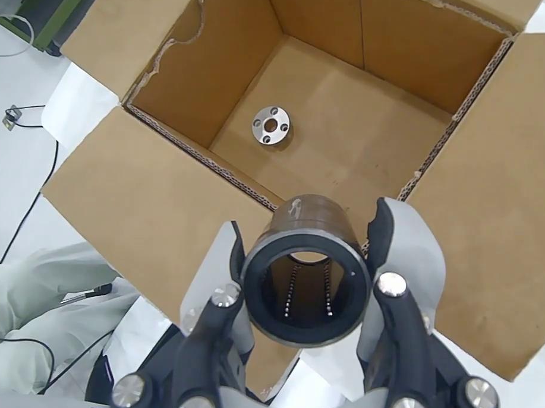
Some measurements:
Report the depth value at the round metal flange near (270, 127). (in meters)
0.408 meters
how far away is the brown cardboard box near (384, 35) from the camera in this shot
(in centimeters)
30.9 centimeters
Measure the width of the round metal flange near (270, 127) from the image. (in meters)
0.056 meters
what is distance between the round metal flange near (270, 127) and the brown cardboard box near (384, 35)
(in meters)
0.189 meters
